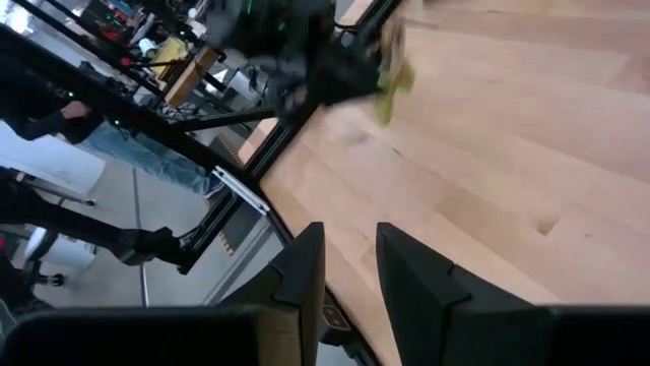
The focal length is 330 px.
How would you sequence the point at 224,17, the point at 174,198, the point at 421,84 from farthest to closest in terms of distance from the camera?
the point at 174,198 → the point at 421,84 → the point at 224,17

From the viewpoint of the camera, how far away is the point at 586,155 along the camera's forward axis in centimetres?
36.7

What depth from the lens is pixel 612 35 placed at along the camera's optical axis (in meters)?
0.41

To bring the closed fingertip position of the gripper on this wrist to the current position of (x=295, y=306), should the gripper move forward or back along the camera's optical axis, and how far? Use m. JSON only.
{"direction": "back", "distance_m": 0.052}

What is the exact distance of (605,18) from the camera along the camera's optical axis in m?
0.42

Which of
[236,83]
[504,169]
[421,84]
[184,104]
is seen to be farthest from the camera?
[236,83]

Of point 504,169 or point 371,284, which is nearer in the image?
point 504,169

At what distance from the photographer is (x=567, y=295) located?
1.053 ft

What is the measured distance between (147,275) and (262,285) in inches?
131.52

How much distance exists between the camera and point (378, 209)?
522mm

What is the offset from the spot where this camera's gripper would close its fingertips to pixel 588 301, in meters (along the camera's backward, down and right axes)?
(-0.200, 0.095, 0.240)

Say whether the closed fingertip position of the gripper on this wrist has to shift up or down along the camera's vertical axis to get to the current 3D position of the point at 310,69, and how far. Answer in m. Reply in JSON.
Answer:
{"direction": "up", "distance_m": 0.144}

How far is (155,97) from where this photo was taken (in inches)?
75.30

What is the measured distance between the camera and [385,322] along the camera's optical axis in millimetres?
428

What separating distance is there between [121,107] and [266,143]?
1.042ft

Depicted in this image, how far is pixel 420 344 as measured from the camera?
0.07m

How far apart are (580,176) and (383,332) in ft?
0.97

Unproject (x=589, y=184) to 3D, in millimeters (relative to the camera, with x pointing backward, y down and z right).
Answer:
(-351, 4, 286)

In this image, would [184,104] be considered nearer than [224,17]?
No

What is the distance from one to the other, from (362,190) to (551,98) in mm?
296

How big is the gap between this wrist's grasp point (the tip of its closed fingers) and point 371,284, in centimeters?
38.6

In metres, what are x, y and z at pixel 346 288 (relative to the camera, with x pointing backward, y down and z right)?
(-0.492, 0.160, 0.035)

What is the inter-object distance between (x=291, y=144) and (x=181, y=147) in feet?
0.79

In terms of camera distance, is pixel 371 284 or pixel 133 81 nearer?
pixel 371 284

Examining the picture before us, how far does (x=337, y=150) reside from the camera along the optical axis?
2.143 feet

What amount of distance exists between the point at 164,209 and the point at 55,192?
2.91 meters

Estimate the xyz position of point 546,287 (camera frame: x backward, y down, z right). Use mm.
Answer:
(-334, 109, 229)
